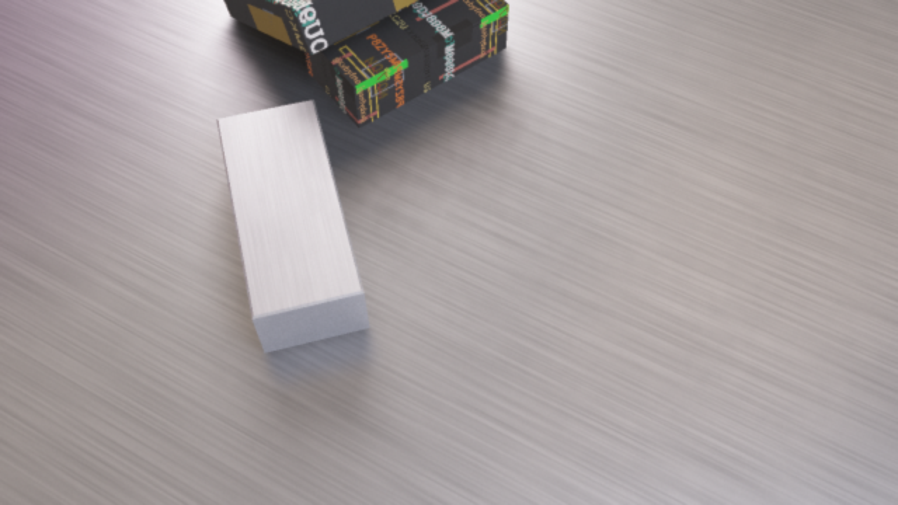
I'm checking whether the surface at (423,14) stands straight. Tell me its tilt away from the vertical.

90°

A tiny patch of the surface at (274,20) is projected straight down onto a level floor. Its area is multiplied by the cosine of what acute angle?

90°

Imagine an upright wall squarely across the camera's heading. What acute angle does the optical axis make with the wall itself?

33°

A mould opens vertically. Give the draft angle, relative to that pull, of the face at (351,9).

26°

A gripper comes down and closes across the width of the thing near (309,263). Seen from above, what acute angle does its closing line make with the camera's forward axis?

75°

